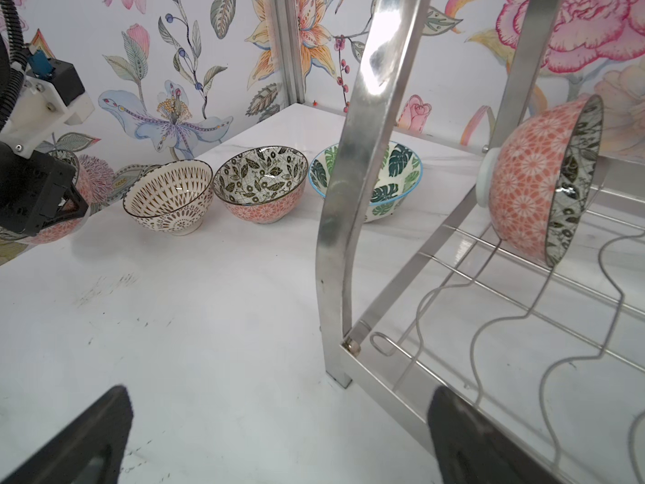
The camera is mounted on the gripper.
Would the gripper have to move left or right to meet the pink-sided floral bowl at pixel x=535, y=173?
Right.
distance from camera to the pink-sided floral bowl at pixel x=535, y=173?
Around 20.1 centimeters.
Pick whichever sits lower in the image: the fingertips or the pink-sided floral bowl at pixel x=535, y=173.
The fingertips.
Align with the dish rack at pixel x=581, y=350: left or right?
Right.
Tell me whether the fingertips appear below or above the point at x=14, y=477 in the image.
Above.
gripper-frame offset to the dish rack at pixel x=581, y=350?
22.1 centimeters right, 8.5 centimeters down, 10.4 centimeters forward.
